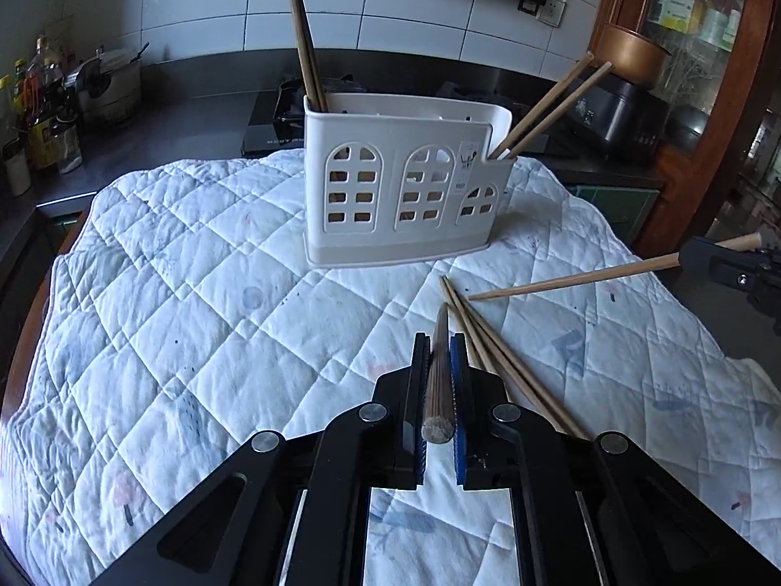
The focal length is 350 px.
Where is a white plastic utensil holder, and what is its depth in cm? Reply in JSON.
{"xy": [406, 179], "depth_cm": 27.5}
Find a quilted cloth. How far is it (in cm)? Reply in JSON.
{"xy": [183, 320], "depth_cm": 21.9}
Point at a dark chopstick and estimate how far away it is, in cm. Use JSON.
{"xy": [438, 388], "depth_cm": 8.9}
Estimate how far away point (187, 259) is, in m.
0.27
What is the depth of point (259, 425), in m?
0.18
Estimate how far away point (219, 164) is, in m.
0.40
